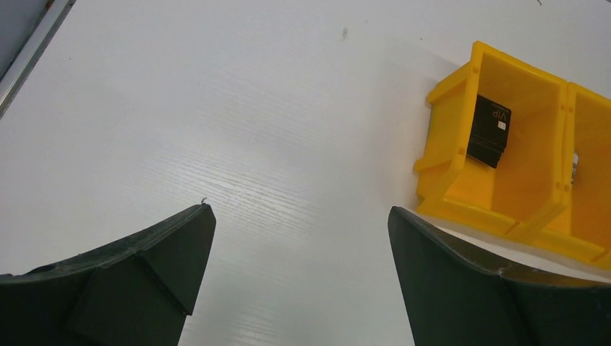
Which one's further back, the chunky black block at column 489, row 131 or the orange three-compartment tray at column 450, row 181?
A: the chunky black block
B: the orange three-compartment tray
A: the chunky black block
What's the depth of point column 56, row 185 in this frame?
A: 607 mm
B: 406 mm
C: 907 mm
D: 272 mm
D: 272 mm
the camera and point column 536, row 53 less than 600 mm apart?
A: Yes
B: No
A: Yes
